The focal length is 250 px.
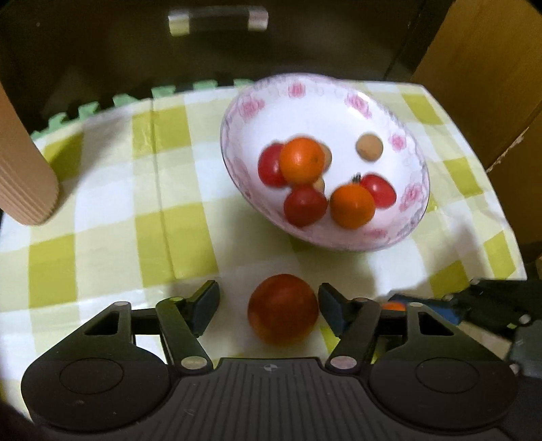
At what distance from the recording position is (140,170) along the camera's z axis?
189 millimetres

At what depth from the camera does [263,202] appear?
0.553 feet

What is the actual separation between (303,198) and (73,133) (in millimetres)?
242

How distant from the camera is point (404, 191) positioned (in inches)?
7.92

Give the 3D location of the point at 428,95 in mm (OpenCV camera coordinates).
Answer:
(244, -205, 292)

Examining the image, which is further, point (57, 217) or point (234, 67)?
point (234, 67)

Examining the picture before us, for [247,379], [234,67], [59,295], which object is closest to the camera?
[247,379]

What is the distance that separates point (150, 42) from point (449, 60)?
84.4 cm

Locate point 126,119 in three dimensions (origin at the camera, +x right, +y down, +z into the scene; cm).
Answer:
(-14.2, -10.8, 20.5)

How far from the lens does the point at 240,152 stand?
0.19 metres

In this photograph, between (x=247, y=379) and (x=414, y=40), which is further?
(x=414, y=40)

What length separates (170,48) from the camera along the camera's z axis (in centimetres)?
18.9

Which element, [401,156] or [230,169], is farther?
[401,156]

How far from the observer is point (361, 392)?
48mm

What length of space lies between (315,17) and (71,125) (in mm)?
281

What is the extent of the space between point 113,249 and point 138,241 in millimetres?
21

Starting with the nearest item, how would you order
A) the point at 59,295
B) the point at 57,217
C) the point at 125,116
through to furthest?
1. the point at 59,295
2. the point at 57,217
3. the point at 125,116

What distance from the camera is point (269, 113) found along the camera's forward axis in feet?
0.70

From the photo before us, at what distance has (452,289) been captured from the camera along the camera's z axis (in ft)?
0.63

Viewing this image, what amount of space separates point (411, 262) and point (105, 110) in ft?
1.11

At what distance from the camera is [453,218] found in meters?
0.22

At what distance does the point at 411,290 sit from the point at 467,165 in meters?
0.21

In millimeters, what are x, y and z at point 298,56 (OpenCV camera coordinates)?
(32, -194, 236)
